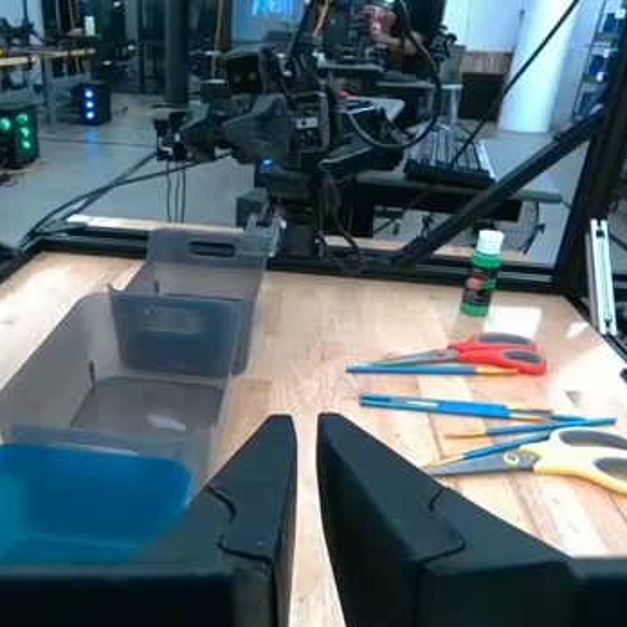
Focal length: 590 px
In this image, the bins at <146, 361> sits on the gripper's left.
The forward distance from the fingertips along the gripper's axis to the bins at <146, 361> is 40.2 centimeters.
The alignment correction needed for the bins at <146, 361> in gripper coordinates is 10.5 centimeters left and 15.6 centimeters down.
